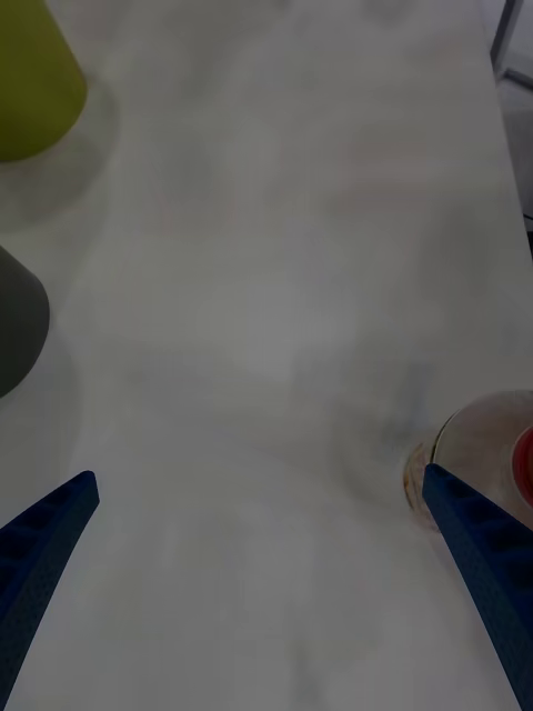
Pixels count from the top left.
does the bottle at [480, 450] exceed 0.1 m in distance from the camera yep
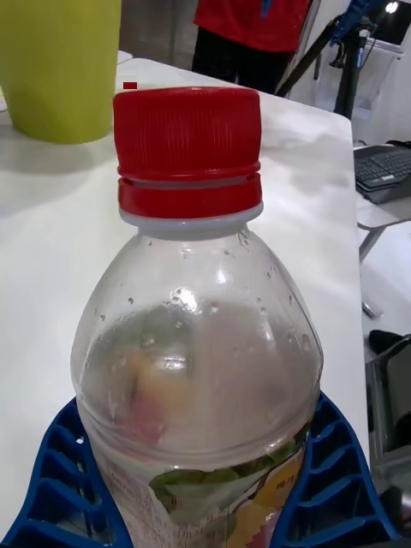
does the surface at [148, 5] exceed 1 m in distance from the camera yep
